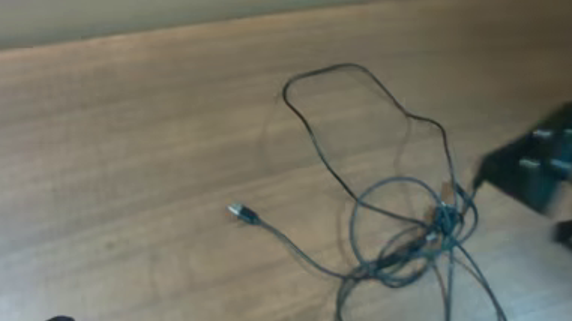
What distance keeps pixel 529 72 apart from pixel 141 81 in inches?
21.29

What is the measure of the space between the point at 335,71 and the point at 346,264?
0.259m

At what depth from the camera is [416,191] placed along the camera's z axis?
57.5 centimetres

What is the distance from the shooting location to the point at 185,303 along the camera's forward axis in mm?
479

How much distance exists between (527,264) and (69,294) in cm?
49.6

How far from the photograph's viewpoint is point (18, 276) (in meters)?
0.469

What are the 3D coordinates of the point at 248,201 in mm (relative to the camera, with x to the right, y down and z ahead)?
(-40, 45, 538)

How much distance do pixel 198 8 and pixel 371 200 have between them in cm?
32.6

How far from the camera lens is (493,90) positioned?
66.9cm

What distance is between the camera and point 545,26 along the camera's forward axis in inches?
29.57

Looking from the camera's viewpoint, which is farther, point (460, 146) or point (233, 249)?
point (460, 146)

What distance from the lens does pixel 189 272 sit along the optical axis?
494mm

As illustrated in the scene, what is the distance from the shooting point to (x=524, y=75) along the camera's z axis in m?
0.693

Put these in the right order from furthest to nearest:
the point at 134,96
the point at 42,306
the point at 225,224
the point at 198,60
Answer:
the point at 198,60, the point at 134,96, the point at 225,224, the point at 42,306

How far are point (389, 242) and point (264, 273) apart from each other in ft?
0.476

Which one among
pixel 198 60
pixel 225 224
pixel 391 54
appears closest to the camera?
pixel 225 224

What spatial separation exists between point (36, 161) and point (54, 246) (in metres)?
0.098

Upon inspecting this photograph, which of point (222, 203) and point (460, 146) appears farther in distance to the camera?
point (460, 146)

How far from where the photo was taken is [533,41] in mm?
730

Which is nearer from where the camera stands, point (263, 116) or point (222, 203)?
point (222, 203)

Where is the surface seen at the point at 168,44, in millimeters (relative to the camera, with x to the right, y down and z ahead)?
(-144, -144, 619)

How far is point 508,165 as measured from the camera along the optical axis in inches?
11.71

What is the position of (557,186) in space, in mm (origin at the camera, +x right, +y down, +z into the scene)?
(151, 15, 259)
